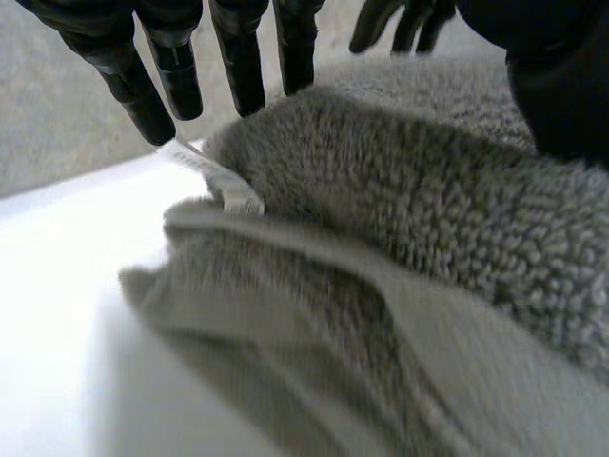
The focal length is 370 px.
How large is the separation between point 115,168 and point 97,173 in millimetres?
26

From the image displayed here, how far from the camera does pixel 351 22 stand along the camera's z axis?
77.3 cm

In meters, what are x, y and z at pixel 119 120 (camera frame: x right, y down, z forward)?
(-0.288, -0.172, 0.575)

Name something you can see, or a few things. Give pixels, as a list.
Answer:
- white tag [214, 182]

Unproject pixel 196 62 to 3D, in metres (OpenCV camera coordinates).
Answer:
(-0.181, -0.282, 0.617)

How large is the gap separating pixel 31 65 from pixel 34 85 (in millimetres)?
25

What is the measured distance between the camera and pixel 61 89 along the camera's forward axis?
523 millimetres

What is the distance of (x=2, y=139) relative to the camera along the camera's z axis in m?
0.501

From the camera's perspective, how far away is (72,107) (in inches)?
21.11

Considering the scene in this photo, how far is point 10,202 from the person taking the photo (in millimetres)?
476

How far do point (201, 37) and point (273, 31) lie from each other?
0.458 feet

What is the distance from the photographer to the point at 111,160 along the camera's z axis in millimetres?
580

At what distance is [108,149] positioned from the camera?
1.893ft

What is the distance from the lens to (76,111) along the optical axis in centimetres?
54.0
